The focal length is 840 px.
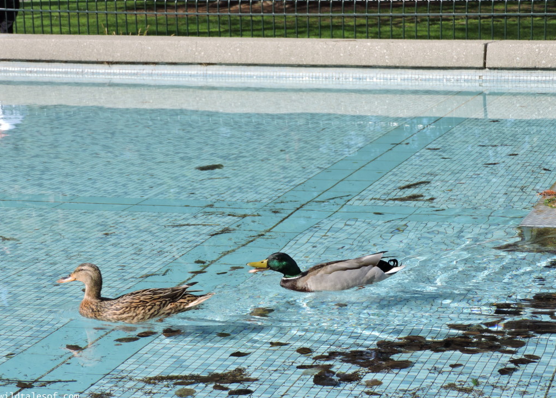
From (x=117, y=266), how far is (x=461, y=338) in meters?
2.68

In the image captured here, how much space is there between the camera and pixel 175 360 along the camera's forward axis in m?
4.63

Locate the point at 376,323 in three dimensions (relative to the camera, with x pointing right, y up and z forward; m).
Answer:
(0.60, -0.75, 5.07)

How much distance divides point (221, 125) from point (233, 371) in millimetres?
7476

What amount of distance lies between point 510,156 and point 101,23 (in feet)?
51.8

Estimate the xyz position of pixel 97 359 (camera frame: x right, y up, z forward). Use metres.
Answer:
(-1.01, -0.89, 4.66)

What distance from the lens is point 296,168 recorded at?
917 cm

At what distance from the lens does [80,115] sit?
41.2ft

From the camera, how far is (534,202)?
7536 mm

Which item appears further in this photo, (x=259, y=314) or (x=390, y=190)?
(x=390, y=190)

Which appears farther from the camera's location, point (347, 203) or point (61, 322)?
point (347, 203)

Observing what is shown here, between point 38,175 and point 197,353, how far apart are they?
4.96 meters

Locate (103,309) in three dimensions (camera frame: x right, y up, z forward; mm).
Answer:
(-1076, -681, 5154)

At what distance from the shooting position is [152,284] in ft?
19.0

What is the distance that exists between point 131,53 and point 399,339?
11944 millimetres

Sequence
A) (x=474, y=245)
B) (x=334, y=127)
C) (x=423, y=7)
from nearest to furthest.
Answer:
(x=474, y=245) → (x=334, y=127) → (x=423, y=7)

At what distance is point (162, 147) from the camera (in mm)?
10393

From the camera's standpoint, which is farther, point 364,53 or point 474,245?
point 364,53

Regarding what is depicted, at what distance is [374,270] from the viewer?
5.64 metres

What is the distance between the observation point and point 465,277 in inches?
229

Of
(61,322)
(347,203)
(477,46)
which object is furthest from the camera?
(477,46)

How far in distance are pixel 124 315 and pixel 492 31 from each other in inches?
446

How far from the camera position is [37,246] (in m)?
6.73
